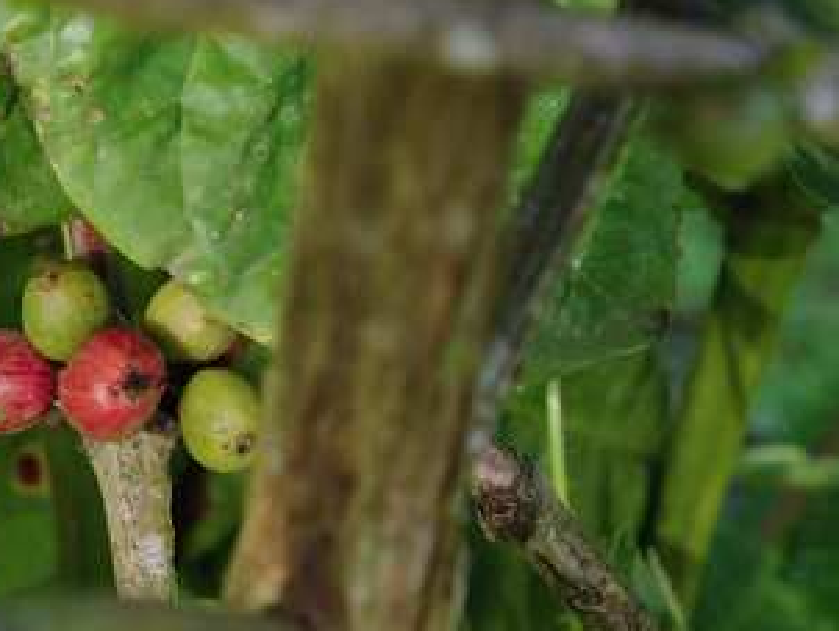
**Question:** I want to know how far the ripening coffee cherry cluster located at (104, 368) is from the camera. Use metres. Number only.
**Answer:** 0.398

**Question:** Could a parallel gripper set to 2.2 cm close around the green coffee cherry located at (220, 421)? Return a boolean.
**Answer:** True

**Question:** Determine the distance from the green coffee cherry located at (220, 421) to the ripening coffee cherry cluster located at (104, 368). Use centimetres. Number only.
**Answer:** 1.7

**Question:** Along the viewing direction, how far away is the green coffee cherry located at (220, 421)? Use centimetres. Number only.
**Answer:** 40.4

